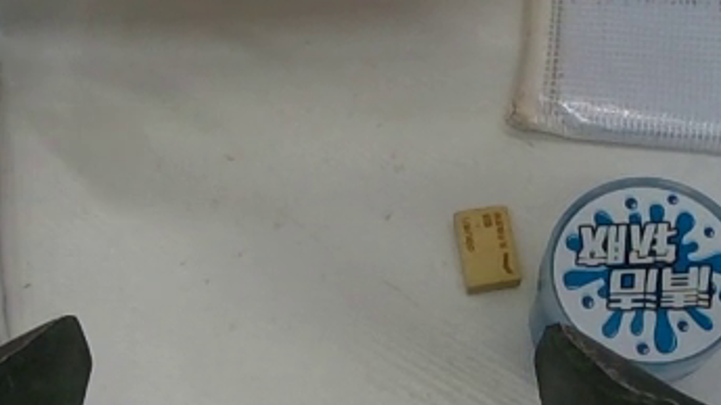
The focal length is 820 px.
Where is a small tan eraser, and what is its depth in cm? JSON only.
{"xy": [487, 251], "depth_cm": 32.6}
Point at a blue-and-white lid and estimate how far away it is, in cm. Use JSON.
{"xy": [644, 272], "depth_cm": 25.7}
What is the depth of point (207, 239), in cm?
35.7
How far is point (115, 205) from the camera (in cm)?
36.9
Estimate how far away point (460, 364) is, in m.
0.324
